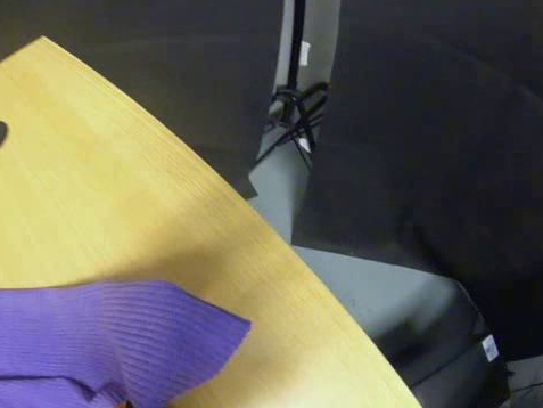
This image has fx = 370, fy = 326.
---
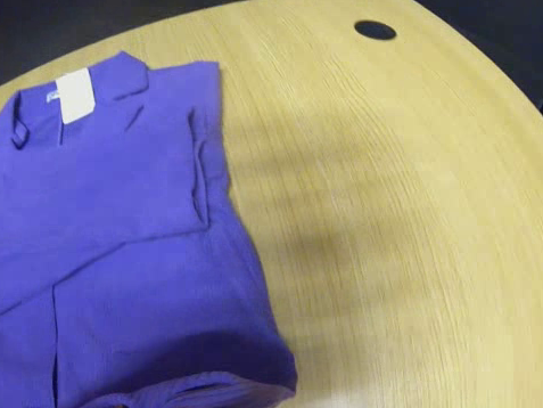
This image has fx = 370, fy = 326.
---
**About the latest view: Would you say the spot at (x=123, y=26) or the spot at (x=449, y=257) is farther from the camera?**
spot at (x=123, y=26)

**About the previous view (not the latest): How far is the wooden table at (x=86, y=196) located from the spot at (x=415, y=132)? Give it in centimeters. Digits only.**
60.1

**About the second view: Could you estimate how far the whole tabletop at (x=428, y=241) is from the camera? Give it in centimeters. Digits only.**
27.1

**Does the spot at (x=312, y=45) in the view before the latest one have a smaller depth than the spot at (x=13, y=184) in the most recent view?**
No.

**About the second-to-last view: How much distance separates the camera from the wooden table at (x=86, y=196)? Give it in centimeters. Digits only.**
26.7

